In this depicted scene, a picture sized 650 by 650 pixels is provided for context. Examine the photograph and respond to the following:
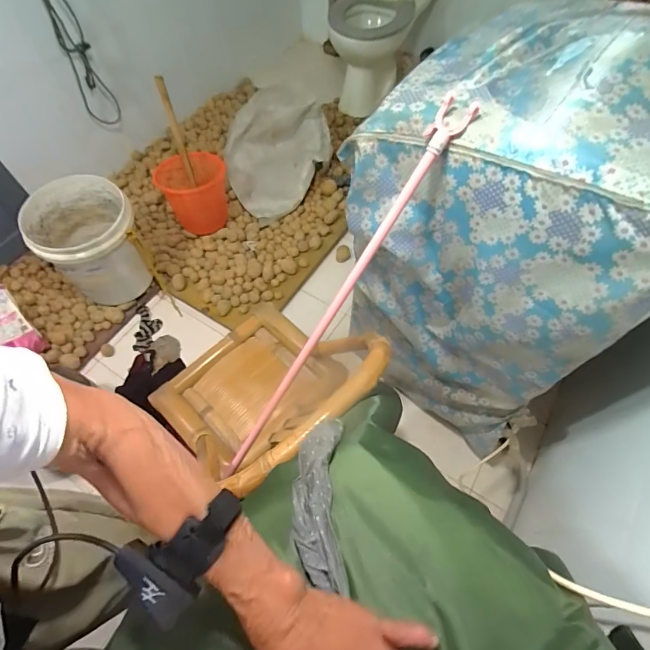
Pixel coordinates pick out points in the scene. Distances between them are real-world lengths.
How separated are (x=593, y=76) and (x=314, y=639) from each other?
70.8 centimetres

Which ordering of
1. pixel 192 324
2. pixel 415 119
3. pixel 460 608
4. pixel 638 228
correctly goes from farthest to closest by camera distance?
pixel 192 324
pixel 415 119
pixel 638 228
pixel 460 608

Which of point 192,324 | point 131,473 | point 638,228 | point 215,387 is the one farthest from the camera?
point 192,324

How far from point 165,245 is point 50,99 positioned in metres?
0.624

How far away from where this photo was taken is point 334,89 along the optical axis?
5.814 feet

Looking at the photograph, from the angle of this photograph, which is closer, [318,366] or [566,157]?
[566,157]

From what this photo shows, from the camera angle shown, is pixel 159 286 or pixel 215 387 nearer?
pixel 215 387

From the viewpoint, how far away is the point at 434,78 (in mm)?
609

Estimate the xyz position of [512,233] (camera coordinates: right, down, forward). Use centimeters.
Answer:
(27.2, -13.2, 56.9)

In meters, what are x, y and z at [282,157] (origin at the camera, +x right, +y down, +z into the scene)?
(-0.162, -0.641, 1.504)

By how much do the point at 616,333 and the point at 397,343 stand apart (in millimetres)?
534

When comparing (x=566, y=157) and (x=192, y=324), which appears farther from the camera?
(x=192, y=324)

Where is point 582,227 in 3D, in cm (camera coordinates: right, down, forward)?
(32.7, -12.4, 49.9)

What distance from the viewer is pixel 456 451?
1227mm

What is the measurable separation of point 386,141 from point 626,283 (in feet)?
1.265

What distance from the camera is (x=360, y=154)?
63.4cm

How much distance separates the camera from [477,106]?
507 mm

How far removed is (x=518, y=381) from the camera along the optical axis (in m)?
0.805

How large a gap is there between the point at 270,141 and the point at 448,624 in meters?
1.574

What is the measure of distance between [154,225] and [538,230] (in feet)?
4.547

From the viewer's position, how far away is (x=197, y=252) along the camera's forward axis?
1438mm

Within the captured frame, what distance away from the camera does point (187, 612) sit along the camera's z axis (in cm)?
35.3

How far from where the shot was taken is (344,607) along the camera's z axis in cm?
32.3
